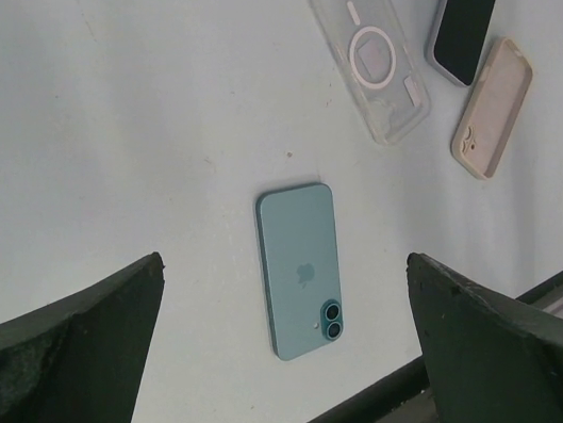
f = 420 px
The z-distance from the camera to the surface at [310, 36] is 338 mm.
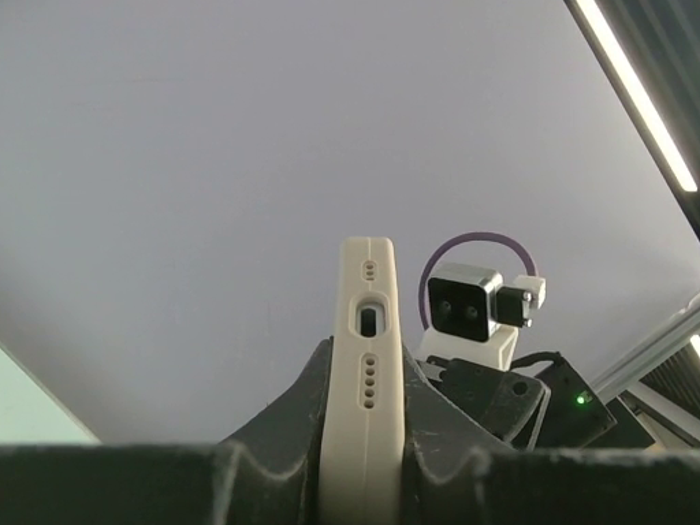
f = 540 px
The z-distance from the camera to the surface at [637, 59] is 2713 mm.
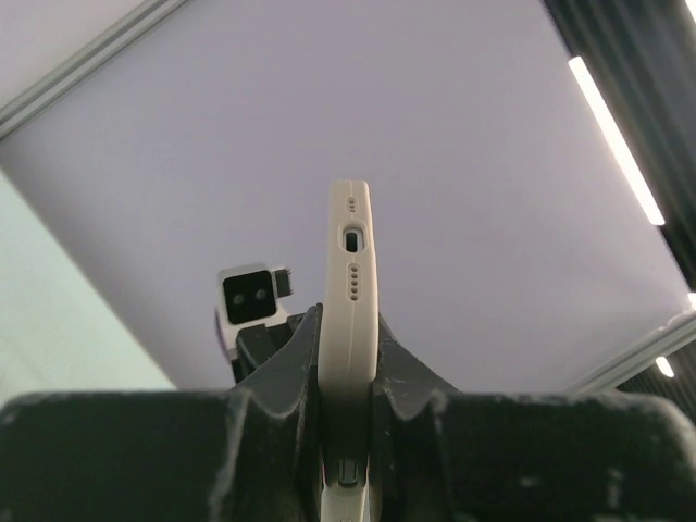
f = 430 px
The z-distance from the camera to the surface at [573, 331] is 863 mm.
